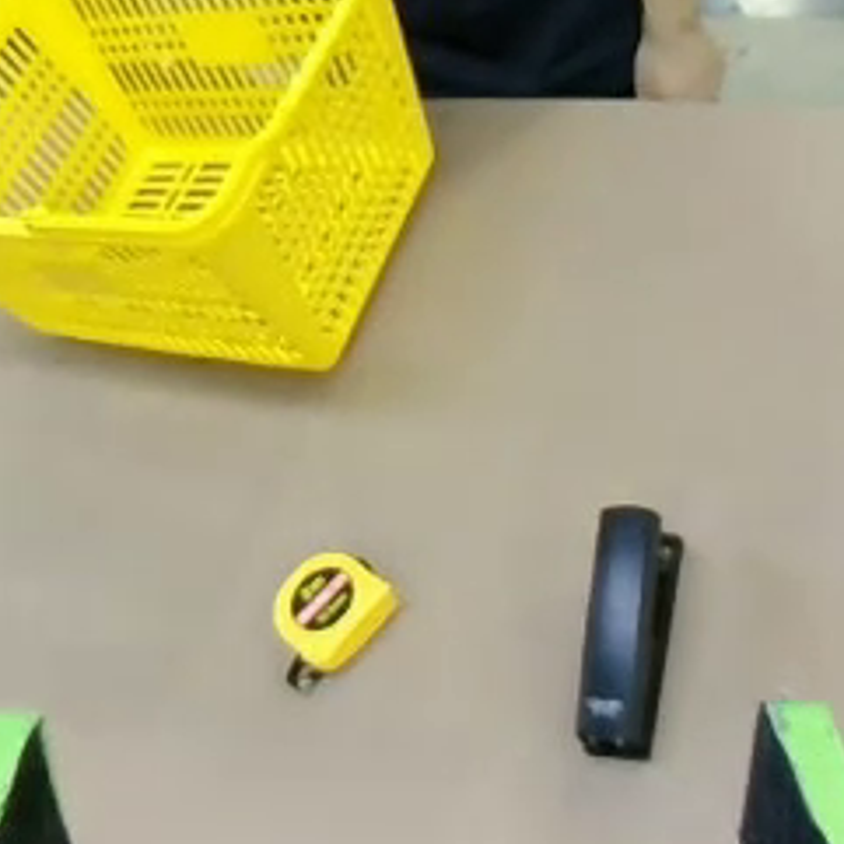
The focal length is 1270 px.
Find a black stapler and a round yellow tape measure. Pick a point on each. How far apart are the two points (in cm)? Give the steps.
Black stapler: at (639, 562), depth ≈ 58.7 cm
Round yellow tape measure: at (334, 604), depth ≈ 67.7 cm
Gap across the image ≈ 15.2 cm
Depth gap = 67.7 − 58.7 = 9.0 cm
Straight-line distance = √(gap across the image² + depth gap²) = √(15.2² + 9.0²) = 17.7 cm
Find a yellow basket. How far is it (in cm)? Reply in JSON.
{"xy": [162, 148], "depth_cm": 99.9}
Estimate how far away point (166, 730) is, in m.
0.697
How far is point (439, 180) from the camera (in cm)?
86.5
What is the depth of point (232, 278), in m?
0.691
